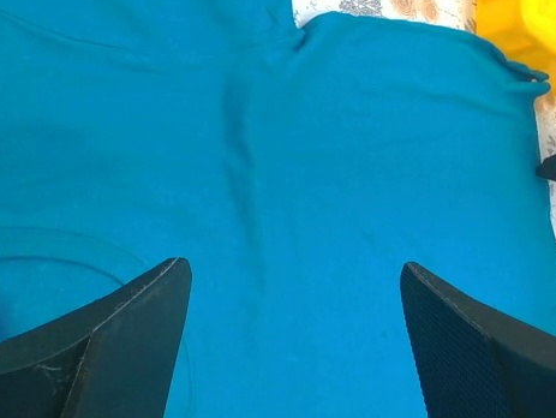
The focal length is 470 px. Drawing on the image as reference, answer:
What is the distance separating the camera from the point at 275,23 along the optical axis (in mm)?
343

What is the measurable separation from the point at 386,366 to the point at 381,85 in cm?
23.9

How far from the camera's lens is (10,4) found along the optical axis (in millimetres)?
246

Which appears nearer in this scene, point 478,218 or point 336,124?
point 336,124

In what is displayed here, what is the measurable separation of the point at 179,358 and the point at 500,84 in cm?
44.7

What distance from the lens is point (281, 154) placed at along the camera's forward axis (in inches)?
13.37

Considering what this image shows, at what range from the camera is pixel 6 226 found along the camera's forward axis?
0.236 meters

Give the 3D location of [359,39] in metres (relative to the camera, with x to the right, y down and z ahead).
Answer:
(0.069, -0.143, 0.394)

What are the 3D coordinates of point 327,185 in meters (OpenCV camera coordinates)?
(0.038, -0.018, 0.362)

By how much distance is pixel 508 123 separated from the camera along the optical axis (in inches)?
20.87

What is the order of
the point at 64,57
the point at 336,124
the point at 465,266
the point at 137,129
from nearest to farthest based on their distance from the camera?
the point at 64,57 < the point at 137,129 < the point at 336,124 < the point at 465,266

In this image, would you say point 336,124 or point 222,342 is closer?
point 222,342

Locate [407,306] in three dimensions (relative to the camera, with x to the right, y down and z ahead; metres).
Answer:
(0.038, 0.029, 0.137)

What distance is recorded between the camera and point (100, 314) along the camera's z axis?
0.098 metres

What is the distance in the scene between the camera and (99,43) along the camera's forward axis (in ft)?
0.889

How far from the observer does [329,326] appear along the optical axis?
1.156ft

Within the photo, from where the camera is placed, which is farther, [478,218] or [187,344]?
[478,218]

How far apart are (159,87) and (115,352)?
22.7cm

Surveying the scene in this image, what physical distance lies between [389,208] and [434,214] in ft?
0.204

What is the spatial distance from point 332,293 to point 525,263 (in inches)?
11.47

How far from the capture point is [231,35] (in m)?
0.321

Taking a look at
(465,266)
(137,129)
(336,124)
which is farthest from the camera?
(465,266)

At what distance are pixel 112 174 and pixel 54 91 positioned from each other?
5.3cm
